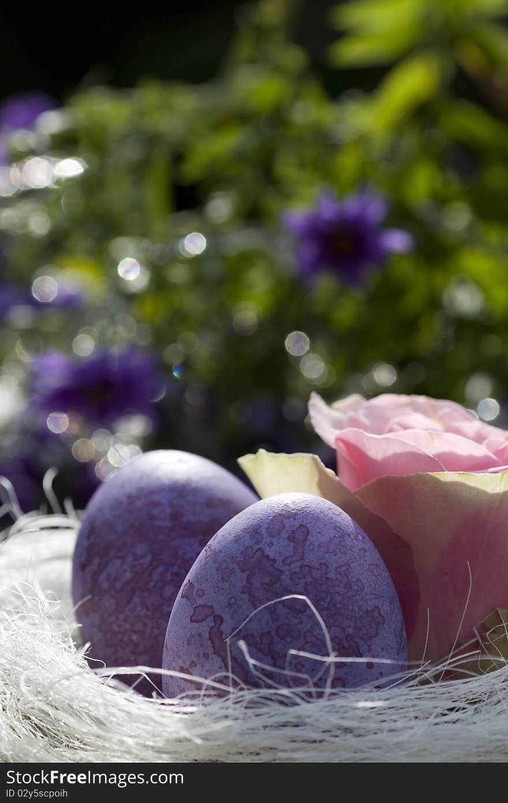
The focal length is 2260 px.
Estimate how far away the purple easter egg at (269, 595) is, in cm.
57.8
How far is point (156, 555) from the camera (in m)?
0.613
